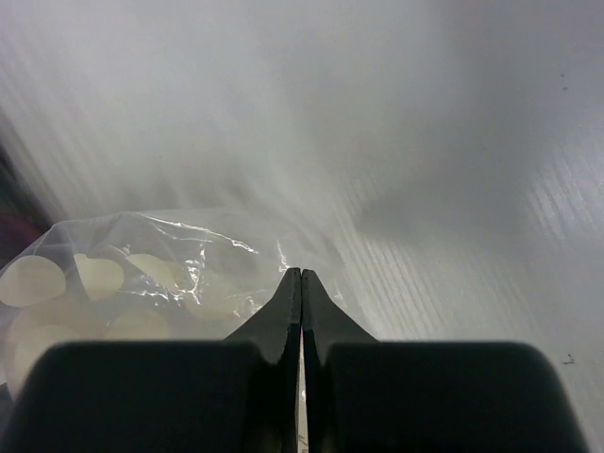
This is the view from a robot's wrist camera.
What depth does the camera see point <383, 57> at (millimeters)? 145 mm
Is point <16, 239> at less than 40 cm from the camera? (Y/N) Y
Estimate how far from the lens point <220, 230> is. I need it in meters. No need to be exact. 0.21 m
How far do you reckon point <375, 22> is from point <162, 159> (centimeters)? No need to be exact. 14 cm
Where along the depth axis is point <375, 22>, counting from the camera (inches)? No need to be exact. 6 in
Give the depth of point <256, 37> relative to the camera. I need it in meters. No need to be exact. 0.17 m
